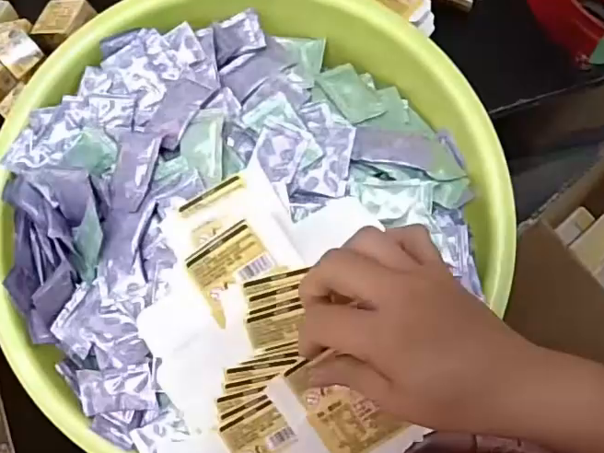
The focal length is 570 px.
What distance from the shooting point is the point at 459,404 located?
0.24 metres

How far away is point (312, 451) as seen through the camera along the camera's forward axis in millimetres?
323

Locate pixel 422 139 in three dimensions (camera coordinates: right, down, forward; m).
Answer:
(0.082, -0.062, 0.381)

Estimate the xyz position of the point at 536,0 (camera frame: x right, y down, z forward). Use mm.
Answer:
(230, -234, 497)

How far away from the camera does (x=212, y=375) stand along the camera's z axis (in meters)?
0.32

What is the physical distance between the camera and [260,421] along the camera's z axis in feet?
1.04

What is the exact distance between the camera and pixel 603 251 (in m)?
0.97

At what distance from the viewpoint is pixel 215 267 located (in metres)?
0.32

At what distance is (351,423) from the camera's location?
324 mm

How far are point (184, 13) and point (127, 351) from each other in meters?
0.23

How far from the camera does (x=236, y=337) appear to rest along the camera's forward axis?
0.32 meters

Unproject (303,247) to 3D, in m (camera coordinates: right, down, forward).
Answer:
(0.001, 0.012, 0.331)

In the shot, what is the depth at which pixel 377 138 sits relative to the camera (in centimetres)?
38.0

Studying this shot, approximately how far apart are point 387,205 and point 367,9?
140mm
